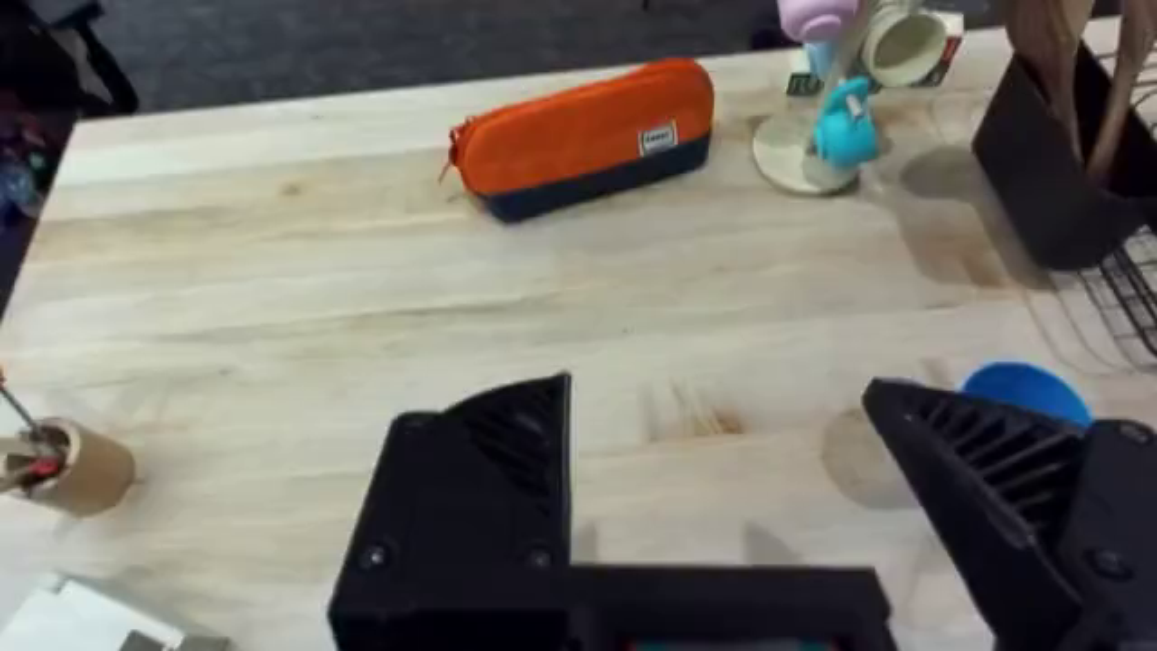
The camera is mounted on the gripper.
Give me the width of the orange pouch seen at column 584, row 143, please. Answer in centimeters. 9.9 cm
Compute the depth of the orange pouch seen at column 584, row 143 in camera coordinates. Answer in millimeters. 561 mm
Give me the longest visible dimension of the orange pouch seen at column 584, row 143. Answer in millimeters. 229 mm
